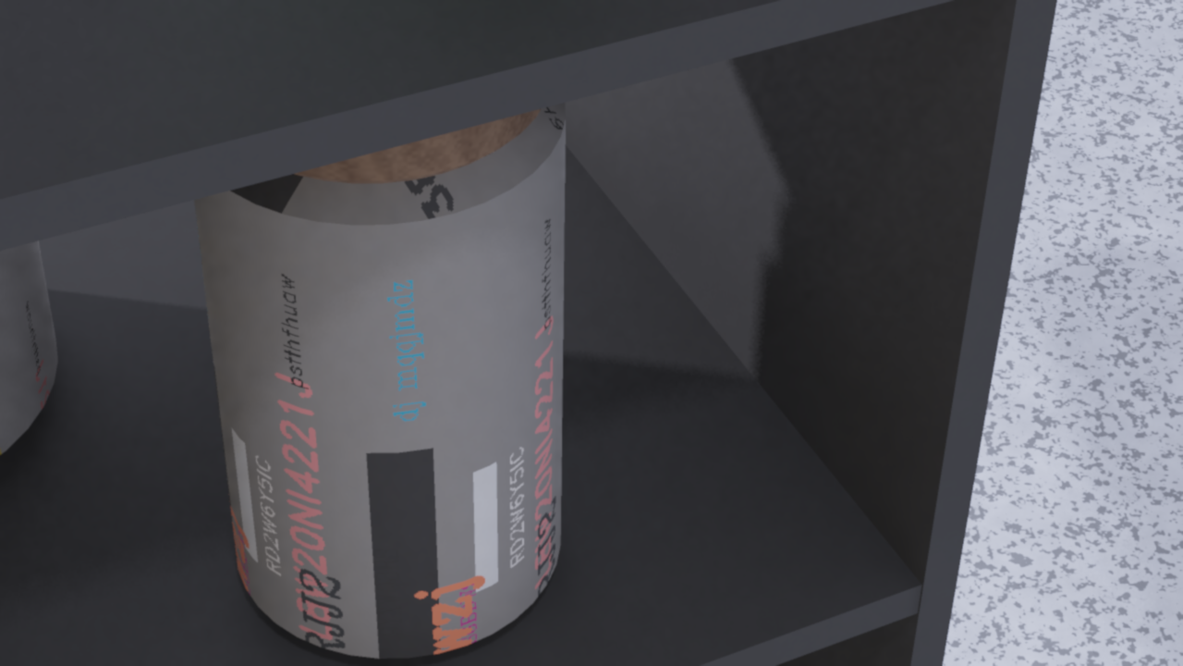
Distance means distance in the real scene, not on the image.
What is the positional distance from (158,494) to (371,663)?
0.067 m

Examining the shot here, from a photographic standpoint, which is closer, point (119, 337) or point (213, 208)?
point (213, 208)

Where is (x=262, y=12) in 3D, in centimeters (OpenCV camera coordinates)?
(-5.0, -4.9, 35.1)

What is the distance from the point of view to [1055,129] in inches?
95.20

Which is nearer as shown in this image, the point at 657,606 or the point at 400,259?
the point at 400,259

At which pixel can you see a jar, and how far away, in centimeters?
[395,385], 39.9 centimeters

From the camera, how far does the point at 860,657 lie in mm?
507

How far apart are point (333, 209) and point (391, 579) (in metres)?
0.085

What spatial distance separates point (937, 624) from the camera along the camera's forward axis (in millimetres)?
480

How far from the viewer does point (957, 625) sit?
6.161 ft

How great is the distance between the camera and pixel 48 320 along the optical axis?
498 mm

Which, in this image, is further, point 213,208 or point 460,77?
point 213,208

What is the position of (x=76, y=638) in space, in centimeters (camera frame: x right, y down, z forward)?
(-10.2, 6.0, 45.5)

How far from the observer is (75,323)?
52.8cm

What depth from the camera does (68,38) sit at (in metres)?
0.345

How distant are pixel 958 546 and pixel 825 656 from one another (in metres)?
0.068

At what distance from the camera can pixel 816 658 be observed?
52.9 cm
